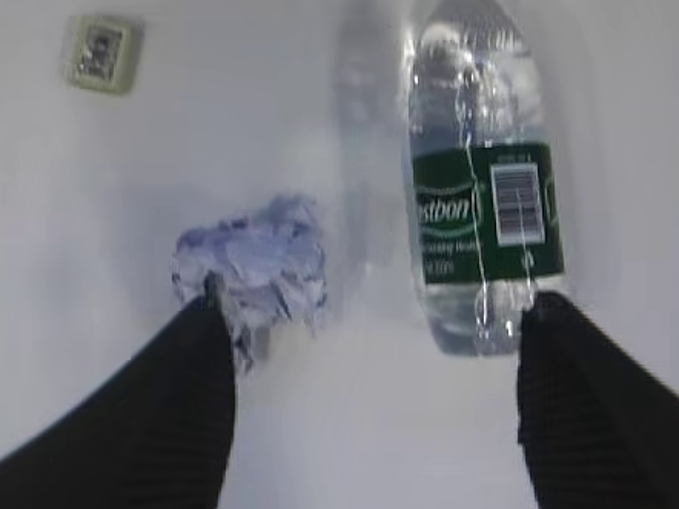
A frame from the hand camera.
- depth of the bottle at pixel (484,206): 301 millimeters.
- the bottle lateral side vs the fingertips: Right.
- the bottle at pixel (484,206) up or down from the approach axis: Down.
